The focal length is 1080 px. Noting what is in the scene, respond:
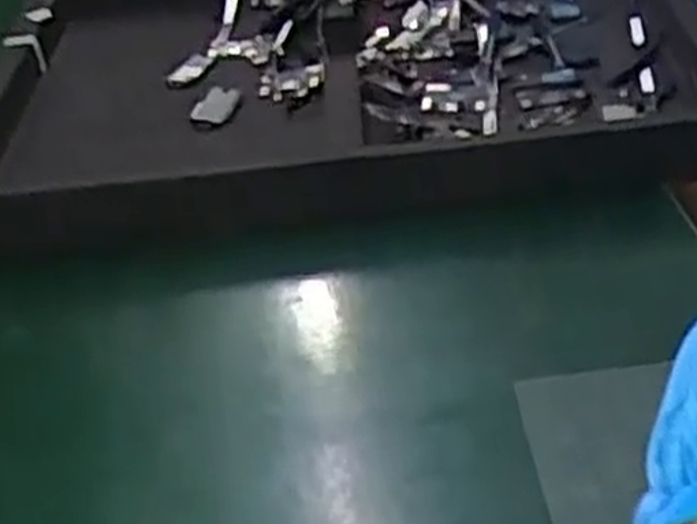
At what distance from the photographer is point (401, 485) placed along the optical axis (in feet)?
1.33

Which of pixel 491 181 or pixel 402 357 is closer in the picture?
pixel 402 357

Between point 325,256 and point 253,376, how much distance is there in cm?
9.7

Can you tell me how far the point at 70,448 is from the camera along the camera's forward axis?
43.1 centimetres

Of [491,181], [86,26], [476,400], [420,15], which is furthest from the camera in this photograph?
[86,26]

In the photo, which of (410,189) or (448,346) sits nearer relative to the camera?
(448,346)

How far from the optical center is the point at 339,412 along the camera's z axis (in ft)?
1.45

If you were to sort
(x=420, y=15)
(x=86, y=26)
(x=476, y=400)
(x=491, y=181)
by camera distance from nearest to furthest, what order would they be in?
(x=476, y=400) → (x=491, y=181) → (x=420, y=15) → (x=86, y=26)

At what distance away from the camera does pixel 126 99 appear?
0.67 m

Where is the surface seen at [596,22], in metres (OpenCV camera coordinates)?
(0.156, -0.150, 0.673)

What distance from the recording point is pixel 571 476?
399mm

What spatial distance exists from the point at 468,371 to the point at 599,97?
0.705 ft

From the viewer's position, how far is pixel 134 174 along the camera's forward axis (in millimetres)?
547

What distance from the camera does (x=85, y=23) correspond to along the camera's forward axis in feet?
2.57

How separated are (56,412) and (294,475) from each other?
0.11 metres

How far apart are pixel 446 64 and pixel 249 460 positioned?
0.32m

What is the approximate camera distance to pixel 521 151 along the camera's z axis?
0.53 meters

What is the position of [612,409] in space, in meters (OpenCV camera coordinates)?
(0.103, 0.057, 0.418)

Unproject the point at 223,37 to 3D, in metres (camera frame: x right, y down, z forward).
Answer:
(-0.084, -0.151, 0.731)

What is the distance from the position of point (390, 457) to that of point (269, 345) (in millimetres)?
95

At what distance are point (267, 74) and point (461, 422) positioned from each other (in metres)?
0.33

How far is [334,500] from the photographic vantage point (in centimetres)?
40.3

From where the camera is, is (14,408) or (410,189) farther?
(410,189)
